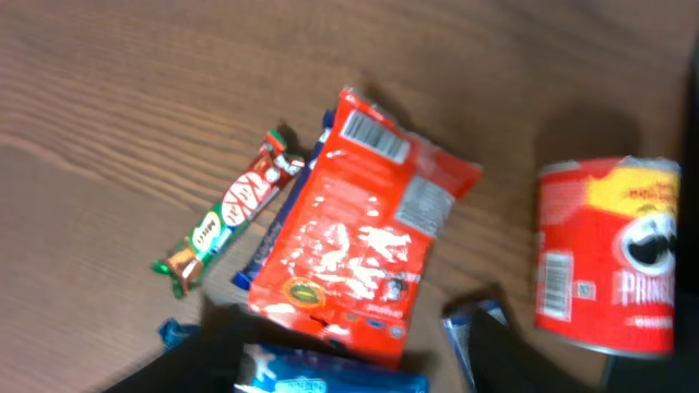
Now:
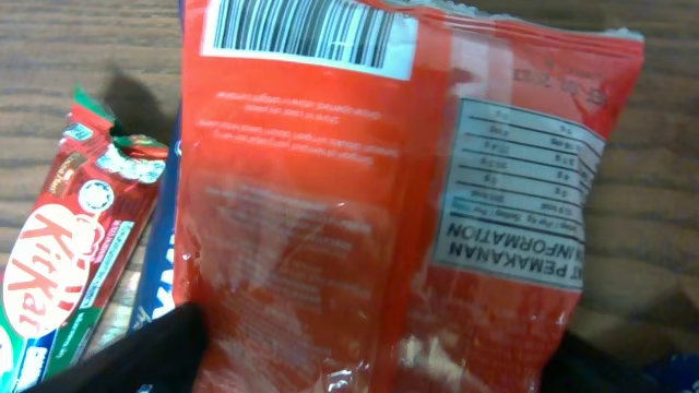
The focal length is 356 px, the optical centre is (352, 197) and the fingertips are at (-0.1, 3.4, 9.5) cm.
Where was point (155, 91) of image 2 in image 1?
[298, 135]
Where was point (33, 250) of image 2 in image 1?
[240, 189]
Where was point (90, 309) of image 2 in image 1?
[249, 221]
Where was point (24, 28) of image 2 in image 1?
[246, 92]
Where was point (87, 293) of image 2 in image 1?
[252, 213]
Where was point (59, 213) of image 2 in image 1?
[256, 178]
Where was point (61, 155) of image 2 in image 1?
[261, 155]
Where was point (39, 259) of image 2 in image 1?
[242, 194]
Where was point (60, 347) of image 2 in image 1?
[235, 233]
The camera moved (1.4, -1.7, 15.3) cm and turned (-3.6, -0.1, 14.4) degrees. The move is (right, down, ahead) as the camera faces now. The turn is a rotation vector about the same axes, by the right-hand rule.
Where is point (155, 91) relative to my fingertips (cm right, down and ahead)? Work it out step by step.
In image 1: (298, 135)
Lens distortion: small
Corrected for the turn = (298, 135) rotated by (3.6, 0.1, -14.4) degrees = (281, 128)
Shift in x = 281 - 155 = 126 px
Pixels from centre = 281 - 352 = -71 px
Depth = (focal length * move right - pixels from centre * move ahead) / shift = (356 * 1.4 - (-71) * 15.3) / 126 = (498.4 - (-1086.3)) / 126 = 1584.7 / 126 = 12.6 cm
Right of the camera = (x - centre x) * depth / focal length = (155 - 352) * 12.6 / 356 = -7.0 cm
Down from the camera = (y - centre y) * depth / focal length = (91 - 197) * 12.6 / 356 = -3.8 cm
From the fingertips = (right, down, depth) - fingertips = (-7.0, -3.8, 12.6) - (-0.1, 3.4, 9.5) = (-6.9, -7.2, 3.1) cm
Would the fingertips close on that exact spot? no
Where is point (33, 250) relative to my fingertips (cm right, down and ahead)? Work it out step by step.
In image 1: (240, 189)
Lens distortion: small
Corrected for the turn = (240, 189) rotated by (3.6, 0.1, -14.4) degrees = (239, 195)
Shift in x = 239 - 33 = 206 px
Pixels from centre = 239 - 352 = -113 px
Depth = (focal length * move right - pixels from centre * move ahead) / shift = (356 * 1.4 - (-113) * 15.3) / 206 = (498.4 - (-1728.9)) / 206 = 2227.3 / 206 = 10.8 cm
Right of the camera = (x - centre x) * depth / focal length = (33 - 352) * 10.8 / 356 = -9.7 cm
Down from the camera = (y - centre y) * depth / focal length = (250 - 197) * 10.8 / 356 = 1.6 cm
From the fingertips = (right, down, depth) - fingertips = (-9.7, 1.6, 10.8) - (-0.1, 3.4, 9.5) = (-9.6, -1.8, 1.3) cm
Would the fingertips close on that exact spot? no
